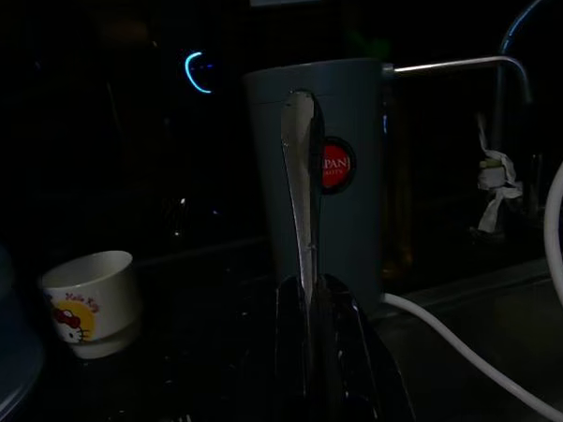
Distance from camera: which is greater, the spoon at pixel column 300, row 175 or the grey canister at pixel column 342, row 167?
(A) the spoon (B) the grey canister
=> (B)
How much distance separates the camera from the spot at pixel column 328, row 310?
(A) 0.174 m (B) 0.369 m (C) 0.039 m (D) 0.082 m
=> (D)
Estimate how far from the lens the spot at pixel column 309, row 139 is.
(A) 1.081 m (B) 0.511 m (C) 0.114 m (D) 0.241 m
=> (C)
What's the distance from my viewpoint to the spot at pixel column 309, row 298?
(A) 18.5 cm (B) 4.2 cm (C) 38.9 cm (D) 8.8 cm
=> (D)
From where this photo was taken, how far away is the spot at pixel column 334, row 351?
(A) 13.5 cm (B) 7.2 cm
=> (B)
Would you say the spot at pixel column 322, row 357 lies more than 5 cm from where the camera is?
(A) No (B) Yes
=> (B)
